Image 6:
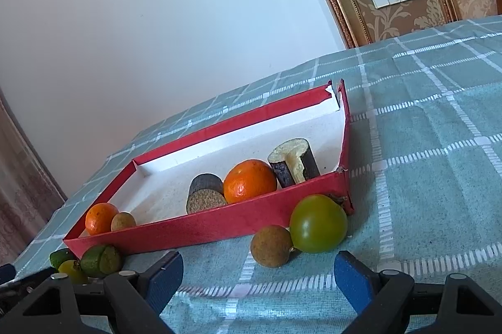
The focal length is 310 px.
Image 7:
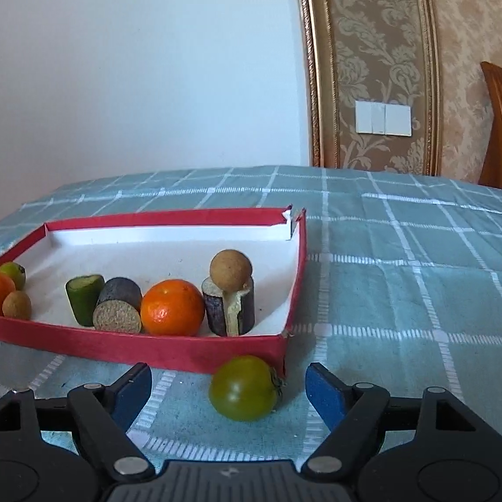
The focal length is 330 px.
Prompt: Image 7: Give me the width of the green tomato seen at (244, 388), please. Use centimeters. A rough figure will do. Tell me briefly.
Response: Around 3 centimeters, I'd say.

